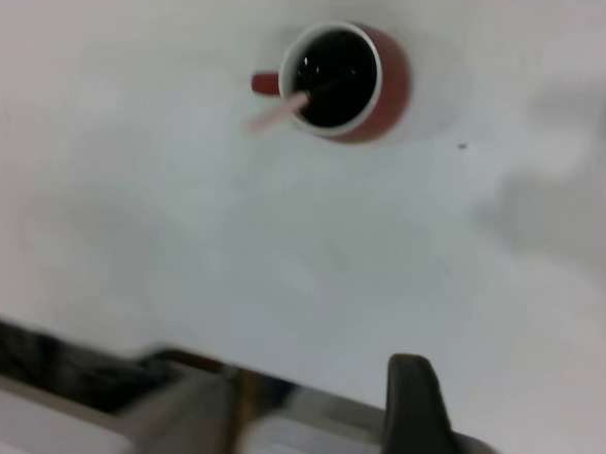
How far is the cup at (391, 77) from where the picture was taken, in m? 0.472
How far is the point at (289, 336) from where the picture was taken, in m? 0.581
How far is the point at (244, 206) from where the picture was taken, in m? 0.585
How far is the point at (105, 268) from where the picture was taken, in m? 0.642
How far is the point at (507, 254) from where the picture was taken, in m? 0.511
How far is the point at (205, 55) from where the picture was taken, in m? 0.584
